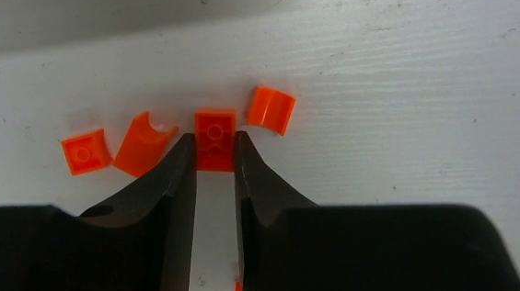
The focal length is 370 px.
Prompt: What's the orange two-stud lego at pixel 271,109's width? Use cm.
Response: around 1.6 centimeters

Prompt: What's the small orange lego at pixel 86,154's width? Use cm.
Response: around 1.7 centimeters

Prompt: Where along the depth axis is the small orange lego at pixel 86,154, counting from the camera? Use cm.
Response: around 15.4 centimeters

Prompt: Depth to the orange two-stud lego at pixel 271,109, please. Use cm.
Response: around 14.6 centimeters

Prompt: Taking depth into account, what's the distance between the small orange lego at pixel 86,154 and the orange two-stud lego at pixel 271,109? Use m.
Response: around 0.080 meters

